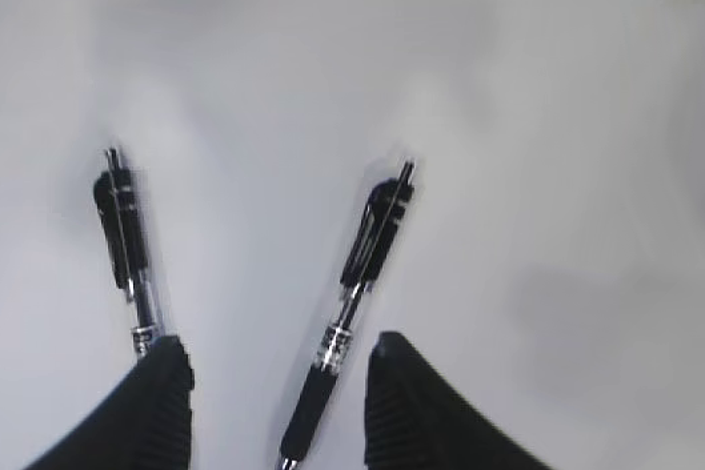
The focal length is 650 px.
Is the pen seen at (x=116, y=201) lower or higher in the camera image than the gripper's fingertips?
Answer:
higher
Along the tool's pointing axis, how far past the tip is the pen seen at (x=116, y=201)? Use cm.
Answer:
14.5 cm
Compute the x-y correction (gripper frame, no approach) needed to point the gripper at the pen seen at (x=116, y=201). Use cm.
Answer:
left 6.1 cm / down 3.1 cm
